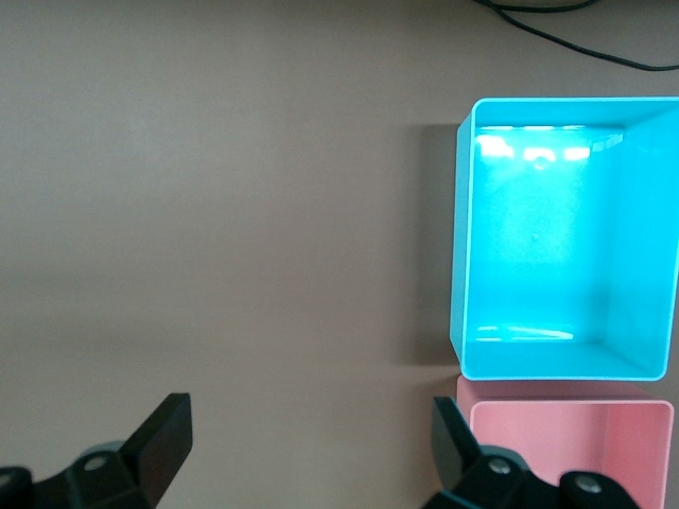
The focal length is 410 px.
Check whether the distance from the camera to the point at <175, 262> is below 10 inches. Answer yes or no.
no
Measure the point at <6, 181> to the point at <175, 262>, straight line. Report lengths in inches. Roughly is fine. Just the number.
10
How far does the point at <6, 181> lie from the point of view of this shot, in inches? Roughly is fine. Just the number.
22
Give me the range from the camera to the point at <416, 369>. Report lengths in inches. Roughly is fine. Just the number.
23
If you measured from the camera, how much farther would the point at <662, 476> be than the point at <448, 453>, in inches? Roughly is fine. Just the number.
14
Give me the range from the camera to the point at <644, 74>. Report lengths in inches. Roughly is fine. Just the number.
20
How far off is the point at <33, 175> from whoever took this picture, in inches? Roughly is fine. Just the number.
22
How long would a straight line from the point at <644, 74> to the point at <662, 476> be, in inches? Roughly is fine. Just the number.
20
